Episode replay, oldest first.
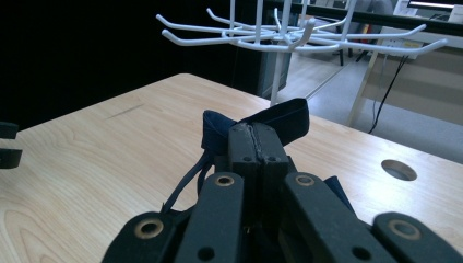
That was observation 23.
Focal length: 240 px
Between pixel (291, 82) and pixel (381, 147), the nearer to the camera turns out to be pixel (381, 147).
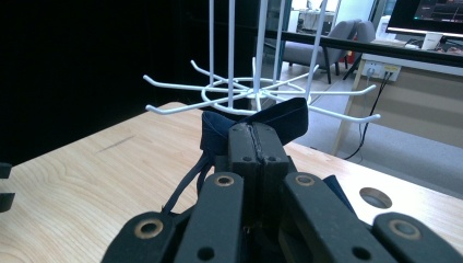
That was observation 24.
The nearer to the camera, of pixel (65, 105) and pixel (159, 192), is pixel (159, 192).
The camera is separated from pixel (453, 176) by 153 centimeters.
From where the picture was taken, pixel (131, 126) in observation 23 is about 43 centimeters away.
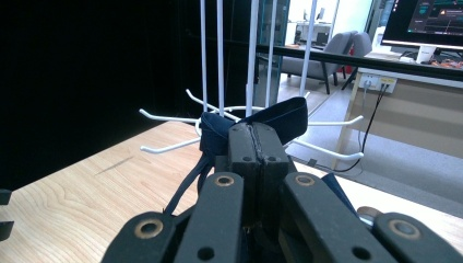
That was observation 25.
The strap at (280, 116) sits 14 centimeters from the camera.
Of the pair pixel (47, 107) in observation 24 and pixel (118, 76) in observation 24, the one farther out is pixel (118, 76) in observation 24.
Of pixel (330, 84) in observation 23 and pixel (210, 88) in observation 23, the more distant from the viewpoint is pixel (330, 84) in observation 23.
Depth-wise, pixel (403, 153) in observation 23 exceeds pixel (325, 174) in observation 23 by 6 centimeters.
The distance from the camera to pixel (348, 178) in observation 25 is 155 centimeters.
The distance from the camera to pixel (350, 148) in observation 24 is 171 centimeters.
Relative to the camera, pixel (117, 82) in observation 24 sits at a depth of 111 centimeters.
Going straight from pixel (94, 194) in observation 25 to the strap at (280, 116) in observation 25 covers 41 centimeters.
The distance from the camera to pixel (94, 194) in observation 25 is 42 centimeters.
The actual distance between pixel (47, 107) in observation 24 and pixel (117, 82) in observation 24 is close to 31 centimeters.
